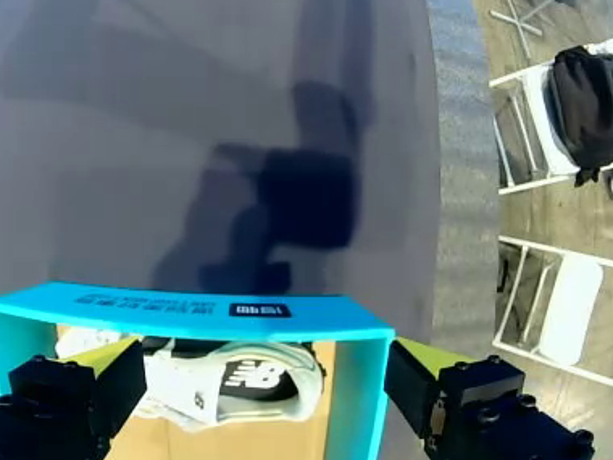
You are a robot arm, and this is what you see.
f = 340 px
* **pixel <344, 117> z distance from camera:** 0.403 meters
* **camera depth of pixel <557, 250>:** 1.076 meters
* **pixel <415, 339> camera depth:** 0.422 meters
